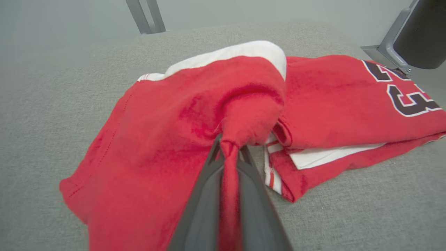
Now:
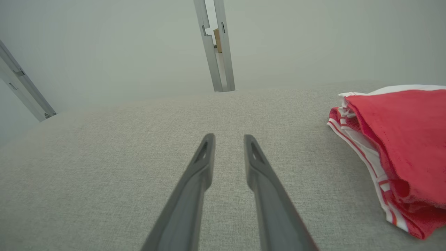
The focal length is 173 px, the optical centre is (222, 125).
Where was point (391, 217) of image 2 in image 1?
[269, 179]
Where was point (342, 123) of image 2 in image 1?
hidden
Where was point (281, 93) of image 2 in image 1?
[199, 37]
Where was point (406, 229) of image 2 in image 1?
[279, 191]
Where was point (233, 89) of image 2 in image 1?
[163, 29]
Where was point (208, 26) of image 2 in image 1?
out of view
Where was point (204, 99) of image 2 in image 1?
[106, 47]
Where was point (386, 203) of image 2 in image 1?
[270, 164]
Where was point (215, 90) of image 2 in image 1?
[141, 31]
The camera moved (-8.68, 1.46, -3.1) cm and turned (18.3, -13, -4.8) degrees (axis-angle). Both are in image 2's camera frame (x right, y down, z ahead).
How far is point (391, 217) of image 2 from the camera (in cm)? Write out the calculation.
In image 1: (269, 179)
Lens distortion: too large to triangulate
Estimated depth ≈ 15.1 cm
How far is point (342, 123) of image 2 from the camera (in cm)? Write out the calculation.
In image 1: hidden, so can't triangulate
Estimated depth ≈ 23.8 cm
